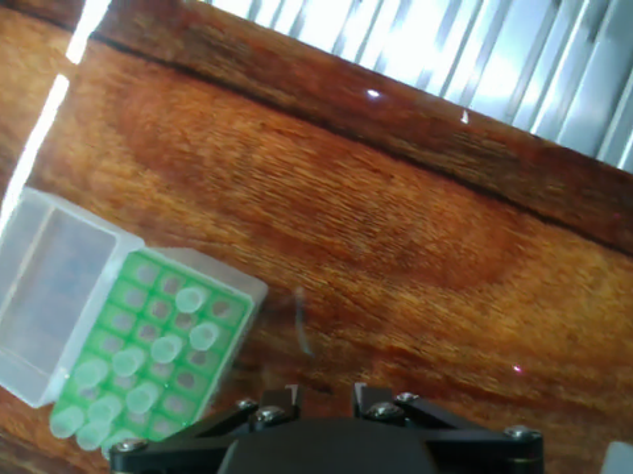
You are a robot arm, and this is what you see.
Q1. how far away is pixel (377, 102) from pixel (42, 348)
Use cm. Digits only.
A1. 34.3

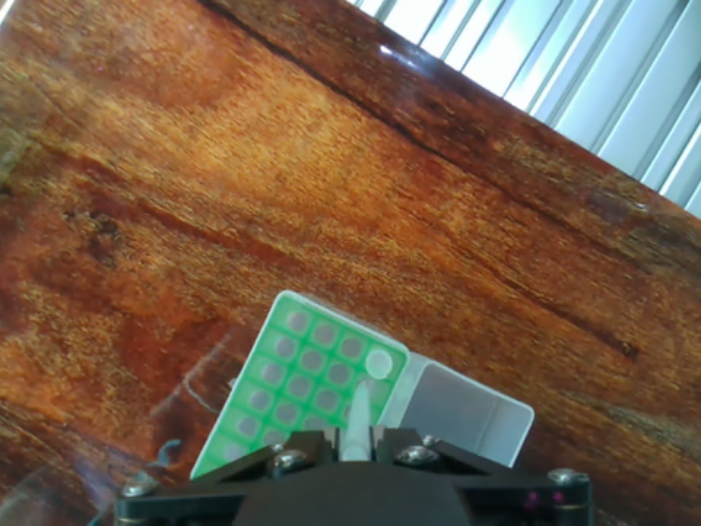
Q2. how far away is pixel (156, 59) from pixel (627, 322)
Use cm. Digits only.
A2. 42.7

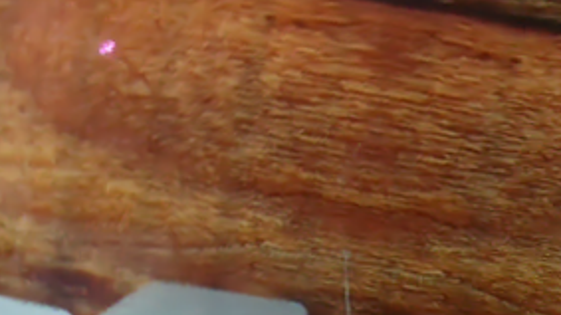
Q3. how far away is pixel (108, 232) from pixel (18, 94)
Use cm. Digits only.
A3. 7.8

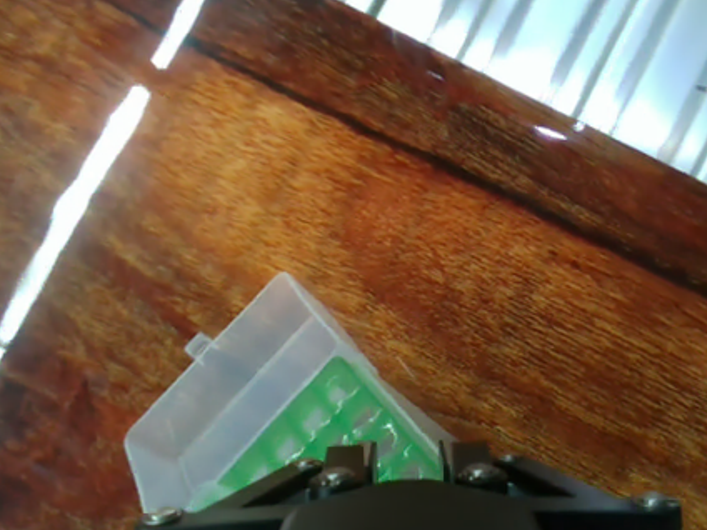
Q4. how far away is pixel (424, 317) from pixel (15, 15)
Use cm. Digits only.
A4. 31.0

